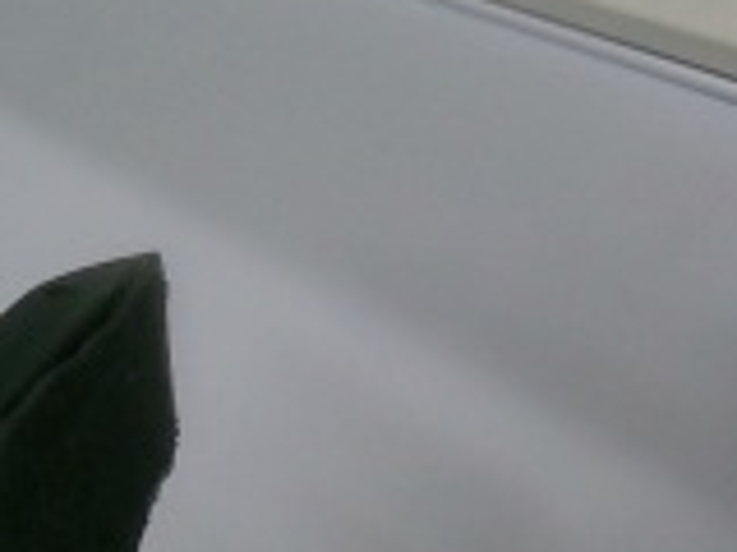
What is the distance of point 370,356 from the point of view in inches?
7.66

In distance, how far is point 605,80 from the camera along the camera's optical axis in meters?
0.22

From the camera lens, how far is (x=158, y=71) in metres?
0.27

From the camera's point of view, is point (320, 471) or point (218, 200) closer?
point (320, 471)

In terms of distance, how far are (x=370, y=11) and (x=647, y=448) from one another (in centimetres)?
14.4

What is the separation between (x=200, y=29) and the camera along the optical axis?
0.904 feet

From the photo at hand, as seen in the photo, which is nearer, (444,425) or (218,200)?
(444,425)

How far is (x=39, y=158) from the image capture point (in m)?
0.26

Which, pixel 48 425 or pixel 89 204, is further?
pixel 89 204

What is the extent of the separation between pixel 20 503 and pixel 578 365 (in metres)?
0.13

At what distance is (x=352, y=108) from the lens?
240 mm

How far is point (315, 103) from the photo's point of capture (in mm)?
245

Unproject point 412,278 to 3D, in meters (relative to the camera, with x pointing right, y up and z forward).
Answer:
(0.009, 0.000, 0.203)

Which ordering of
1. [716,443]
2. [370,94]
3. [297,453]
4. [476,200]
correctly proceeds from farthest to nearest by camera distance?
[370,94] → [476,200] → [297,453] → [716,443]

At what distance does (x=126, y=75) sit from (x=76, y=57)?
0.02 meters

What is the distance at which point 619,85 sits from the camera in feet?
0.73

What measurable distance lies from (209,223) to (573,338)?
8.9 cm

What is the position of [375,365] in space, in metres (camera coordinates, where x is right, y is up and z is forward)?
(0.002, -0.017, 0.193)

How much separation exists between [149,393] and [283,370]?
108 mm

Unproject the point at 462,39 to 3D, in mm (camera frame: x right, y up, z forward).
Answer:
(24, 58, 245)

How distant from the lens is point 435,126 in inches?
9.01

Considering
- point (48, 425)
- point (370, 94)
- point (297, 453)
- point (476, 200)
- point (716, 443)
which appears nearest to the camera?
point (48, 425)

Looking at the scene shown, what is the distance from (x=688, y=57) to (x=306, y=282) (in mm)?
96
